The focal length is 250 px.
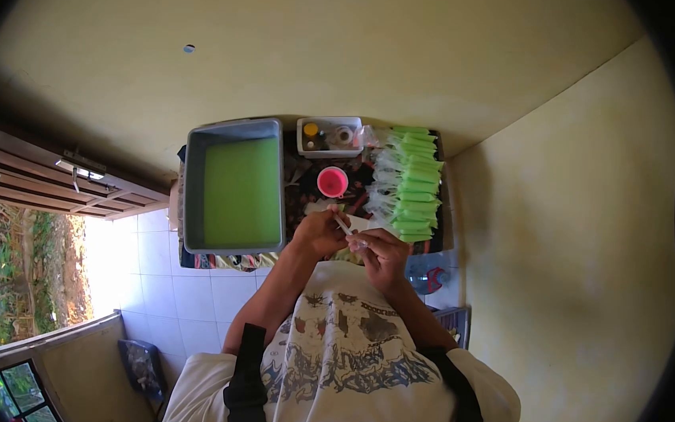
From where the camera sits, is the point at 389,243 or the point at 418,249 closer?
the point at 389,243

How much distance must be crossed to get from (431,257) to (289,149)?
3.345 feet

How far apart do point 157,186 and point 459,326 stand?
1.797 meters

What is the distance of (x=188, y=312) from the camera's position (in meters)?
1.344

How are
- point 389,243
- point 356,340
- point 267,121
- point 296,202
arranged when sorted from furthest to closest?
point 296,202 → point 267,121 → point 389,243 → point 356,340

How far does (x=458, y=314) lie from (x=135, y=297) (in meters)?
2.192

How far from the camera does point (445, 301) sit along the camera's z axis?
127.0 cm

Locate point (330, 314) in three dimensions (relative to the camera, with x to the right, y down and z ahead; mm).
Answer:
(-9, 157, 350)

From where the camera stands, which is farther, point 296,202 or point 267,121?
point 296,202

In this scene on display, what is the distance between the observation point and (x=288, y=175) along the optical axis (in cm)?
77.3

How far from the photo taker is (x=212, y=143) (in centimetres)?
72.2

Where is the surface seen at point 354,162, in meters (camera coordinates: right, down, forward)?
(0.058, -0.162, 0.804)

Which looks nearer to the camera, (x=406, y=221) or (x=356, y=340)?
(x=356, y=340)

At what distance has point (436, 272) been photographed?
1.064 meters

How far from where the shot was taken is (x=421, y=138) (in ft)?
2.637

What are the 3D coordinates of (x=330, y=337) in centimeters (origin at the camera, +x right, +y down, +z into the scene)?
(-0.8, 16.4, 28.9)

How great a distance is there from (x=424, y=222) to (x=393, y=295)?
40.6 centimetres

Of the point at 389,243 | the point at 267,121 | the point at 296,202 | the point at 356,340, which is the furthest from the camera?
the point at 296,202

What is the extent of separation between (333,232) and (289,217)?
0.282m

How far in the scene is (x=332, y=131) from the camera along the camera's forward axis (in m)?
0.781

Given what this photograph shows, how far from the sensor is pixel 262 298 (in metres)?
0.389

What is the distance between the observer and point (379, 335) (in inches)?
13.13

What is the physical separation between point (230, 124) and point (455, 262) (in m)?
1.248
